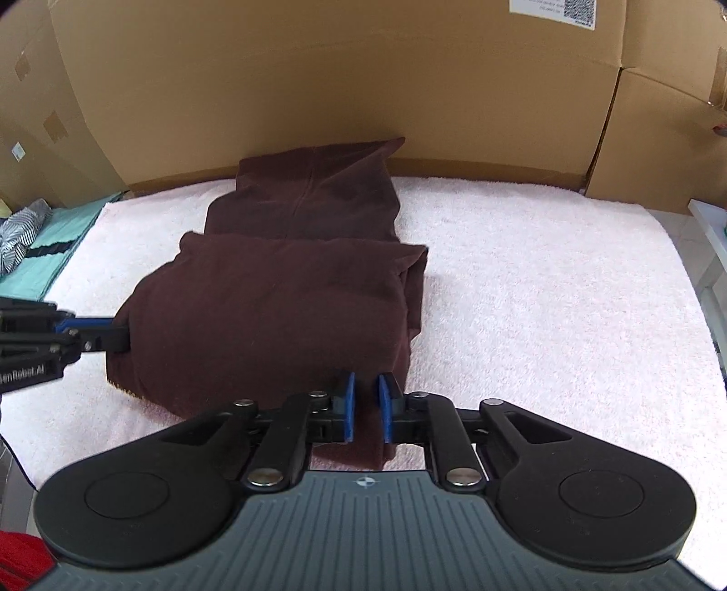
pixel (449, 231) depth estimate	0.286 m
the towel at (545, 282) depth from viewpoint	0.239 m
pixel (124, 177) depth value	0.406 m
